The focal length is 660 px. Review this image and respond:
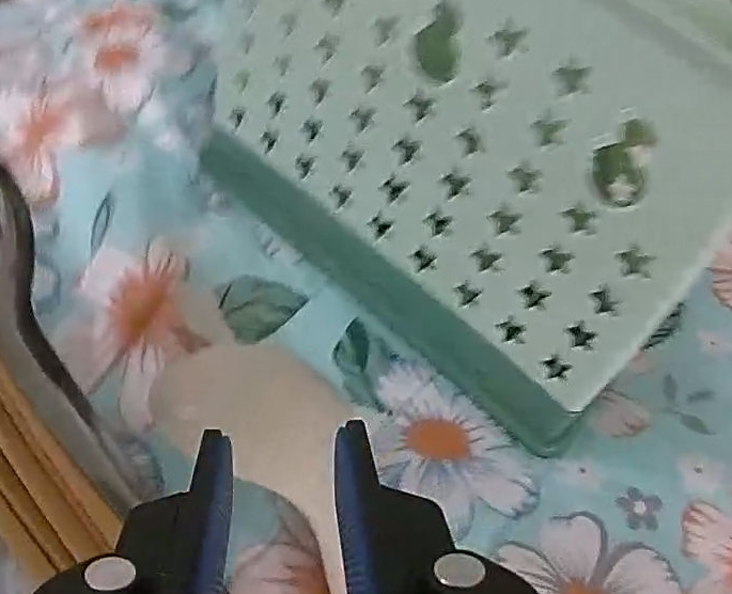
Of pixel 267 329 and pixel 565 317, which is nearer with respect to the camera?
pixel 565 317

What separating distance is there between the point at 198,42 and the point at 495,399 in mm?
223

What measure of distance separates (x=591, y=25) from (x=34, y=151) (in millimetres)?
214

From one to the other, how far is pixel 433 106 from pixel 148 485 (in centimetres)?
13.3

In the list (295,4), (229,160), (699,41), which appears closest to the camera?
(699,41)

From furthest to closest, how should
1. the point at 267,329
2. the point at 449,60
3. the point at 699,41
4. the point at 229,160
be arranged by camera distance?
1. the point at 229,160
2. the point at 267,329
3. the point at 449,60
4. the point at 699,41

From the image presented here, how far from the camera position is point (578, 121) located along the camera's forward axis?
0.15 m

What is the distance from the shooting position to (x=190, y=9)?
0.33 m

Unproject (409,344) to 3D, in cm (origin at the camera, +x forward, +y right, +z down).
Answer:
(22.6, 1.5, 1.6)

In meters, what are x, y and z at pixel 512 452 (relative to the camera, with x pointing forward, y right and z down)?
(0.208, 0.049, 0.050)

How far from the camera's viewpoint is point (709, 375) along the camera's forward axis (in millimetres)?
242

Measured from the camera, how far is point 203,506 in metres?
0.09

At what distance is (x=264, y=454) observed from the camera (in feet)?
0.55

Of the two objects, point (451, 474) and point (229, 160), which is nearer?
point (451, 474)

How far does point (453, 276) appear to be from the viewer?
21.0 centimetres

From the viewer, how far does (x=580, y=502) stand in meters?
0.20

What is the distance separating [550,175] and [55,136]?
192 mm

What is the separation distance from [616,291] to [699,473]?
9.5 cm

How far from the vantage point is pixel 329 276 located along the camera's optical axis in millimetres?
237

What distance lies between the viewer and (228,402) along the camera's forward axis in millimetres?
179

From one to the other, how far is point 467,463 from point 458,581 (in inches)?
4.98

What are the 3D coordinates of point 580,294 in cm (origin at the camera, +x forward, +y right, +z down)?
(18.0, 6.1, -0.1)

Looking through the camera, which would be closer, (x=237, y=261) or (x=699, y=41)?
(x=699, y=41)
